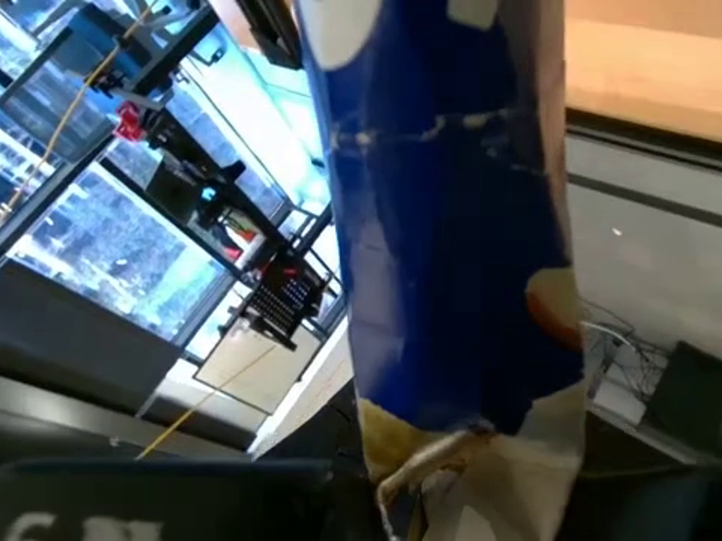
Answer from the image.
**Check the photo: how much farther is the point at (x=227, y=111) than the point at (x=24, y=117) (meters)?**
0.68

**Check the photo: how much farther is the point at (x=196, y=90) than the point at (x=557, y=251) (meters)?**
3.32

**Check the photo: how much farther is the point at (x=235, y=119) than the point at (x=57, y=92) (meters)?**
0.70

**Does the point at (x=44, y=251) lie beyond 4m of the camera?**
no

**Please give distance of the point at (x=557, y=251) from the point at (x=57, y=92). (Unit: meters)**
3.57

